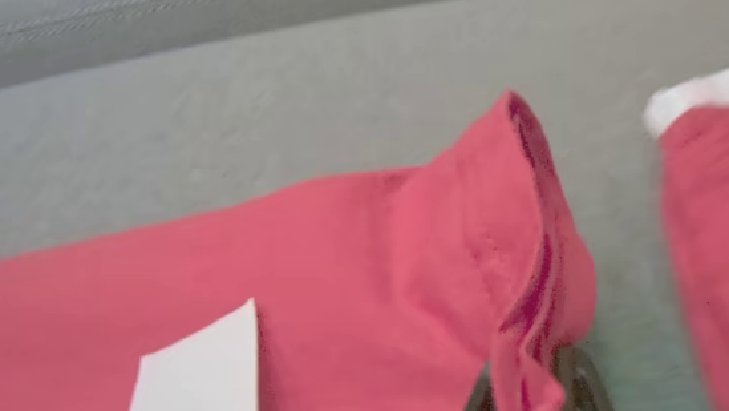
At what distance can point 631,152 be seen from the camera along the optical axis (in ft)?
0.61

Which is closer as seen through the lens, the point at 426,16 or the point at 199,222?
the point at 199,222

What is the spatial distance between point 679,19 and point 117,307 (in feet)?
0.69

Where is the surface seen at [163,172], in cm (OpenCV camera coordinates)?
(-6.3, -0.9, 24.0)

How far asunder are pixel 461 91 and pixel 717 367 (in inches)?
5.50

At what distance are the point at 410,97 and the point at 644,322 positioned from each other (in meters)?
0.12

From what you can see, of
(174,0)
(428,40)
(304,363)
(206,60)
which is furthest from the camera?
(174,0)

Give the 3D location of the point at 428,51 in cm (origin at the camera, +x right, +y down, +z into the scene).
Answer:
(2.5, -5.8, 26.4)

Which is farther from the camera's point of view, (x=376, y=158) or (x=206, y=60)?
(x=206, y=60)

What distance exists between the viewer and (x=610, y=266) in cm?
15.7

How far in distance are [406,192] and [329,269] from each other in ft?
0.09

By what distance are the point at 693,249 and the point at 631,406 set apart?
0.04m

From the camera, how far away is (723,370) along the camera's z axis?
12.0 cm

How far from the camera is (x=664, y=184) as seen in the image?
0.16m

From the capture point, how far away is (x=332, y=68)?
0.27 meters

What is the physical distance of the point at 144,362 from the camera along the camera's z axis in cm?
16.6

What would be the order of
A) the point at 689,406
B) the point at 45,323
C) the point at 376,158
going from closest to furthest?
1. the point at 689,406
2. the point at 45,323
3. the point at 376,158

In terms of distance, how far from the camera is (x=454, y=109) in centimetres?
22.5

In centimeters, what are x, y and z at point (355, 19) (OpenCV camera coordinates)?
(-0.2, -7.7, 30.3)

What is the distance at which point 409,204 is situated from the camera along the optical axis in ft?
0.55

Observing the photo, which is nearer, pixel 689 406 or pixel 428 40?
pixel 689 406

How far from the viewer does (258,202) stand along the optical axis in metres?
0.19

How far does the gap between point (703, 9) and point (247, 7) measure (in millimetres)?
287
